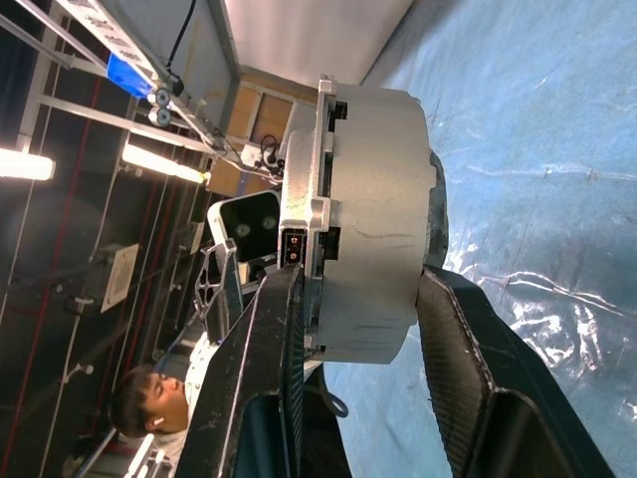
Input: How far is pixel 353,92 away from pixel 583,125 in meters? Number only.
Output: 0.158
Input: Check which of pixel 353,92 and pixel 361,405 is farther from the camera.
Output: pixel 361,405
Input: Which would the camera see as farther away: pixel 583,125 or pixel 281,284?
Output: pixel 583,125
